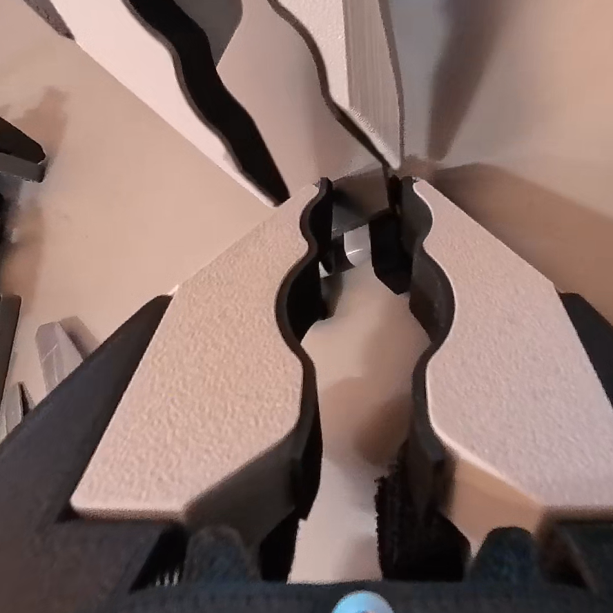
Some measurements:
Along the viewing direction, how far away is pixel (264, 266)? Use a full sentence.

By my estimate, pixel (264, 266) is 10.3 cm from the camera.

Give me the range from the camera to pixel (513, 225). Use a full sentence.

Looking through the camera, pixel (513, 225) is about 13.3 cm away.

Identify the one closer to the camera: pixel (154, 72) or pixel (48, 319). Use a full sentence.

Of pixel (154, 72) and pixel (48, 319), the shallower in depth is pixel (154, 72).

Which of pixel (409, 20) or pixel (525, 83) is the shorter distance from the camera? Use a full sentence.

Of pixel (409, 20) and pixel (525, 83), nearest the camera position is pixel (525, 83).

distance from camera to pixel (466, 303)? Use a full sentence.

The image puts pixel (466, 303) at a depth of 9.0 cm.

